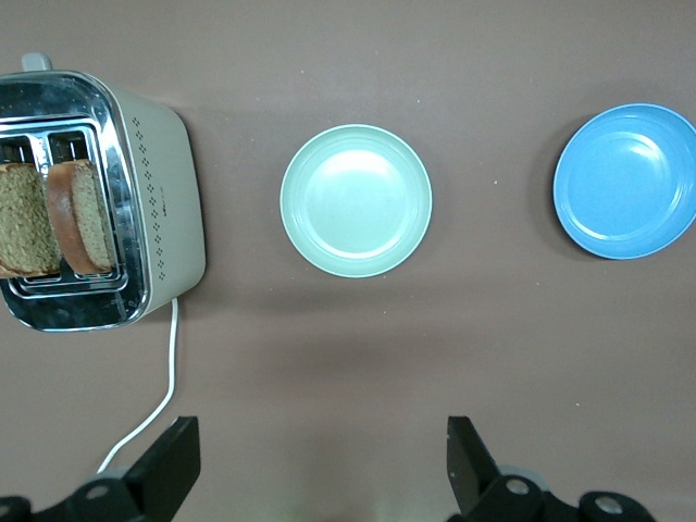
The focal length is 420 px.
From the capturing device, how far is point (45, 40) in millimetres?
547

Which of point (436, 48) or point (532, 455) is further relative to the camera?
point (532, 455)

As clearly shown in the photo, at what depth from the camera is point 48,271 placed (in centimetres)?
41.6

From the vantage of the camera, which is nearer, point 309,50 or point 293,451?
point 309,50

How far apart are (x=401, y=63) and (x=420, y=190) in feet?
0.545

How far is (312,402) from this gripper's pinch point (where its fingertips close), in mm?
493

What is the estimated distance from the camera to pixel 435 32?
0.537 m

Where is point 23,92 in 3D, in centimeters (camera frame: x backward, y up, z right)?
(-38.3, 15.8, -30.0)

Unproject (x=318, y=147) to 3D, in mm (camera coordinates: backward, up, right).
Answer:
(-549, 154, -43)

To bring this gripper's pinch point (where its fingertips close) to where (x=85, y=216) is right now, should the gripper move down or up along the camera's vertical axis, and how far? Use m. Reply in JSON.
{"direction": "up", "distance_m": 0.106}

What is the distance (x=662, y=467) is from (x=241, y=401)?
0.650m

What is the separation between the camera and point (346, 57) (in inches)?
21.42

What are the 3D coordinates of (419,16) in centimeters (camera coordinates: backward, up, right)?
(-53.4, 31.7, 8.7)

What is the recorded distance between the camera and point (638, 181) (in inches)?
21.98

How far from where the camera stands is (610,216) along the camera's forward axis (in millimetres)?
567

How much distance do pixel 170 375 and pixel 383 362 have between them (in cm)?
31.8

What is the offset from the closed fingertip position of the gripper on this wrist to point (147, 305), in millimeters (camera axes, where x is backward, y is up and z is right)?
(-268, 22, -200)

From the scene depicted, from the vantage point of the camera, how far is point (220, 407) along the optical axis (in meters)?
0.638

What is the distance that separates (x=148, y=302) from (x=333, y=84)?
13.90 inches

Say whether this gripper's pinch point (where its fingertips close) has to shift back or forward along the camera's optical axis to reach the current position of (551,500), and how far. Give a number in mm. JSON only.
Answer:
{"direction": "back", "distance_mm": 59}

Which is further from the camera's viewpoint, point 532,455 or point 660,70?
point 532,455

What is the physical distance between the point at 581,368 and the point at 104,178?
654 mm

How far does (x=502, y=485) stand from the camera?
4.13 inches

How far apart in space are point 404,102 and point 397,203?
13.2 cm

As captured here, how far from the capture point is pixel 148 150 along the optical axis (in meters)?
0.438
